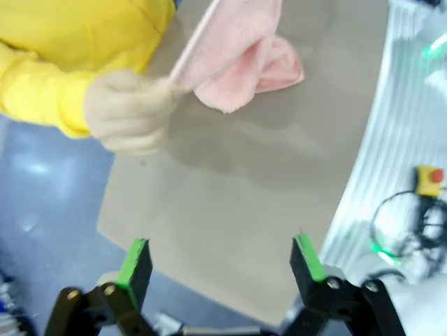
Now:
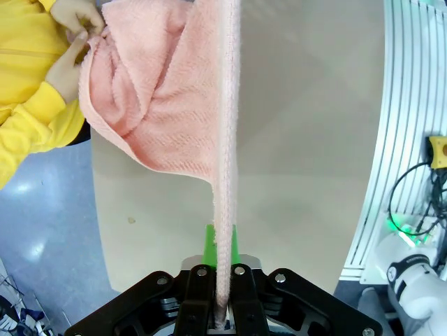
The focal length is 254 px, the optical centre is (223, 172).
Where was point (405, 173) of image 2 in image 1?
[390, 197]
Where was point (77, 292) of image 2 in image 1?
[53, 272]
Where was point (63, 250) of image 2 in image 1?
[57, 226]
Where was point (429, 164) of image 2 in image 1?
[414, 191]
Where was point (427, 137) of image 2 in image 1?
[415, 167]
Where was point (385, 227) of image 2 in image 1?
[367, 245]
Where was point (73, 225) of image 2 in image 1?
[76, 205]
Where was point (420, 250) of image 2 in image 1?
[398, 268]
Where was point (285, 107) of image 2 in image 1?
[290, 98]
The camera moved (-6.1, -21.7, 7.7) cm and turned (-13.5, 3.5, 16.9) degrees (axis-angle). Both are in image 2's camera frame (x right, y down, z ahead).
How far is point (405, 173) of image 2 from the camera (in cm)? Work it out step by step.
Same point in image 1: (390, 197)
Lens distortion: too large to triangulate
Depth ≈ 55.3 cm
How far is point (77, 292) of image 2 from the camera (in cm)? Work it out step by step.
Same point in image 1: (53, 272)
Lens distortion: too large to triangulate
Depth ≈ 202.9 cm
